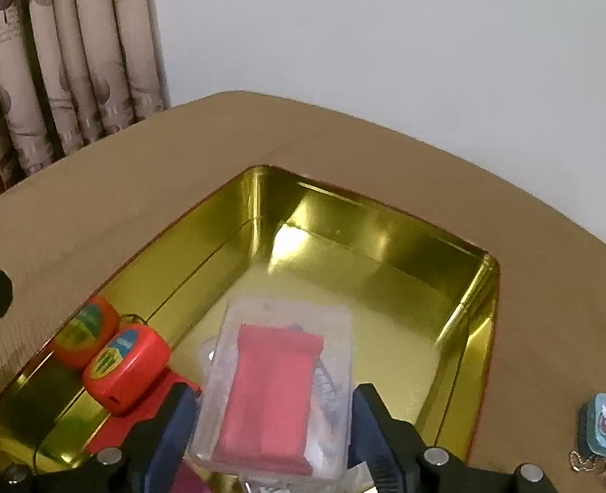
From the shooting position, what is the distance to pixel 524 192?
364mm

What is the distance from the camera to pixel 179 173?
1.079ft

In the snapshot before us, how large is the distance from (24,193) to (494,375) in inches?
19.07

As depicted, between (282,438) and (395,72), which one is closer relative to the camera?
(282,438)

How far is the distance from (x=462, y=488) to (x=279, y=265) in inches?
7.17

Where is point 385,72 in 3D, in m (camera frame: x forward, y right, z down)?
(0.423, 0.113, -0.239)

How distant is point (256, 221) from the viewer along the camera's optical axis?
0.24 meters

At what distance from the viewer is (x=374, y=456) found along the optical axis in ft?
0.26

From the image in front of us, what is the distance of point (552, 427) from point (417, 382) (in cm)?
9.9

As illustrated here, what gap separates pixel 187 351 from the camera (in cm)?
17.6

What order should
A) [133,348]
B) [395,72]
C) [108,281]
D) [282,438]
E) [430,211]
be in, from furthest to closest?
[395,72], [430,211], [108,281], [133,348], [282,438]

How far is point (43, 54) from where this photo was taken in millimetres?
487

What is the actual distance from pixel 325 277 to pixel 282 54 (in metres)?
0.44

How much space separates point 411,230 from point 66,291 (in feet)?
0.77

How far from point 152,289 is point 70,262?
0.10m

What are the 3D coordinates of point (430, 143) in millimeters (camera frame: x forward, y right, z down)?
(439, 173, -143)

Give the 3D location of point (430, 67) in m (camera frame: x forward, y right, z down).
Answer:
(0.381, 0.161, -0.230)

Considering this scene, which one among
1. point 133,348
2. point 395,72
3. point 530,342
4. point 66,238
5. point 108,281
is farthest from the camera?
point 395,72

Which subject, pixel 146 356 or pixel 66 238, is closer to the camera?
pixel 146 356

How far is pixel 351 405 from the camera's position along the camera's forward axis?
9.9 centimetres

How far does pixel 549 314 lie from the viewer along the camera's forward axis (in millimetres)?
220

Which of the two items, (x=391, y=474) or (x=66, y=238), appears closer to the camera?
(x=391, y=474)

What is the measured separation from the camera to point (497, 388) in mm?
172
